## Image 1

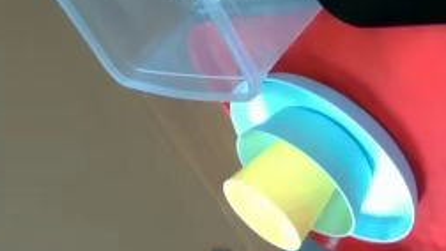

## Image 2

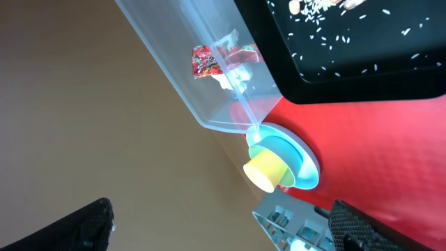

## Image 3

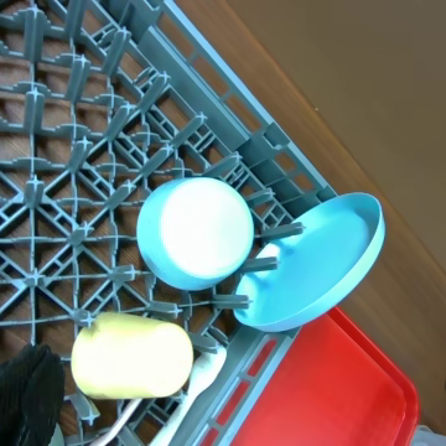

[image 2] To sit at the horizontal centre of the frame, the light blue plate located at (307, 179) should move left.
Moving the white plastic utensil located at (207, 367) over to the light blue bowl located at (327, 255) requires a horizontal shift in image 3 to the right.
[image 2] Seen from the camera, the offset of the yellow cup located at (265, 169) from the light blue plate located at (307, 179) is 10 centimeters to the left, 3 centimeters up and 4 centimeters back.
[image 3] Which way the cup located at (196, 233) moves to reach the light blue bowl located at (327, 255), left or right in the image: right.
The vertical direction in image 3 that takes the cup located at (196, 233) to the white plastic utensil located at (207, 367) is down.
